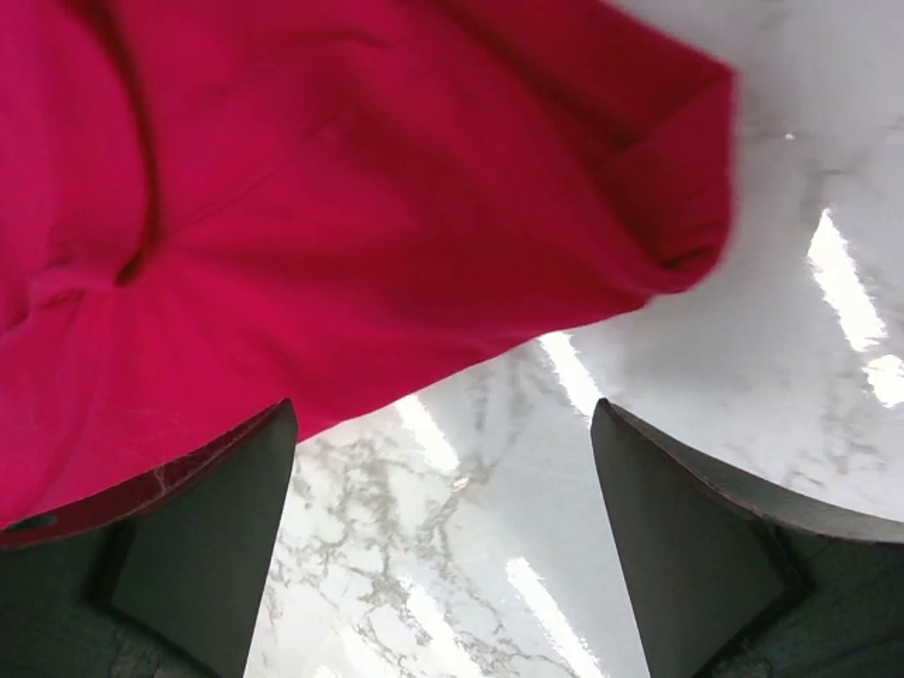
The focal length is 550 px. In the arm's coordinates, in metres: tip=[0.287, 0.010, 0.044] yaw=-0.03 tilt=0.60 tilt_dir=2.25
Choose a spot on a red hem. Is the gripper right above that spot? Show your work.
Red hem: pixel (424, 382)
Where the gripper would land: (487, 363)
Offset right in the image: about -0.020 m
Offset up in the image: about -0.009 m
Image right, in the arm's axes = (cos(yaw), sin(yaw)) = (cos(-0.03), sin(-0.03)) = (1.000, -0.030)
Image up, in the arm's axes = (-sin(yaw), cos(yaw)) = (0.030, 1.000)
Move = offset right * image right + offset up * image up = -0.020 * (1.000, -0.030) + (-0.009) * (0.030, 1.000) = (-0.020, -0.008) m
Goal = tip + move = (0.287, 0.010) + (-0.020, -0.008) = (0.267, 0.002) m
Distance to move = sqrt((-0.020)^2 + (-0.008)^2) = 0.022 m
Lined up (within 0.02 m)? 0.022 >= 0.02, so no
